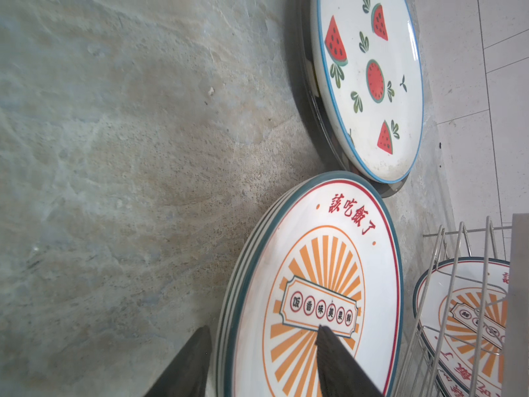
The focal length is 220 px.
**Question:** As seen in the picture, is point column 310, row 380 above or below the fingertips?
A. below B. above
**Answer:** A

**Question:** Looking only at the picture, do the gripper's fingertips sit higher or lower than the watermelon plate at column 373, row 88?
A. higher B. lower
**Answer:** B

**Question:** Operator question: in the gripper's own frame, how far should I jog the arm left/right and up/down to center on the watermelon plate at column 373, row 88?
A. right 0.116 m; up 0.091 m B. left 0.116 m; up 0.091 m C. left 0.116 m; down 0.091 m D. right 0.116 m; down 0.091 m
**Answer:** A

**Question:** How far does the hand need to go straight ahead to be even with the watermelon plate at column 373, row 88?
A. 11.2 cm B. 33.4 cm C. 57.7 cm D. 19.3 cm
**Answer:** D

